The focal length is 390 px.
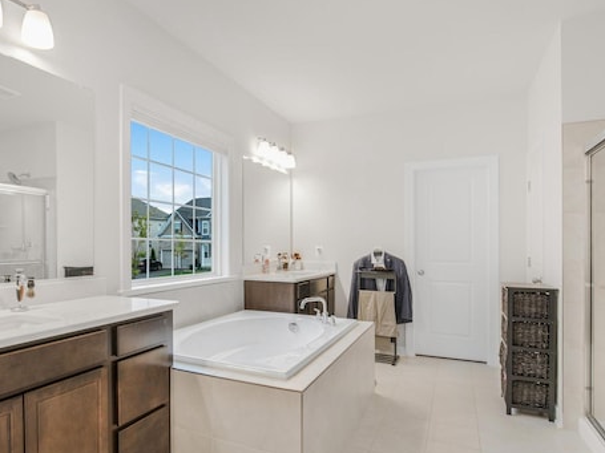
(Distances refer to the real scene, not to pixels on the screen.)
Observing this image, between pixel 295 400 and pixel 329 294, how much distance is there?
2569mm

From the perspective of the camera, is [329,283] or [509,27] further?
[329,283]

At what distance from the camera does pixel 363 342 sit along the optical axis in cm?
279

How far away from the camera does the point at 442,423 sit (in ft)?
8.69

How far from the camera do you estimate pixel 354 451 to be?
2216mm

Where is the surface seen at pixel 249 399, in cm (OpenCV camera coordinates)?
(-24, 78, 174)

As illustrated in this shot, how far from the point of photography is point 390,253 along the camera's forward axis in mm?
4313

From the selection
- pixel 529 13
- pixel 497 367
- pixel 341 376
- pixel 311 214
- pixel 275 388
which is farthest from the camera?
pixel 311 214

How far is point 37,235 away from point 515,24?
315cm

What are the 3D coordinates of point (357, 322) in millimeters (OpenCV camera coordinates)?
(398, 725, 2985)

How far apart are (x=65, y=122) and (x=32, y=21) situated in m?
0.45

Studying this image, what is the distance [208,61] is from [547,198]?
2.76 meters

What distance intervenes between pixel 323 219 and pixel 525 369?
2421 mm

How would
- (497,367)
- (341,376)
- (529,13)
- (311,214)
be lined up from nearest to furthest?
(341,376) → (529,13) → (497,367) → (311,214)

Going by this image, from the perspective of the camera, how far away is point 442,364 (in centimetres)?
396

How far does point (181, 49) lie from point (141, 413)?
2.39m

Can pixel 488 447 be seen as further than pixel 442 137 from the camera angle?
No

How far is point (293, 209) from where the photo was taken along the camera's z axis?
15.4 ft

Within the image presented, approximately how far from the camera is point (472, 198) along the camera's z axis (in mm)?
4137

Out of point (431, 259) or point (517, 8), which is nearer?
point (517, 8)

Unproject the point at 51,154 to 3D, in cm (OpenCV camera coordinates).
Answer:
(-125, -35, 186)

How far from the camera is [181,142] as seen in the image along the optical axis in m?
3.02

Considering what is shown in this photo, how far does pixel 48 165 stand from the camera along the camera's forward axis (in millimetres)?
1851
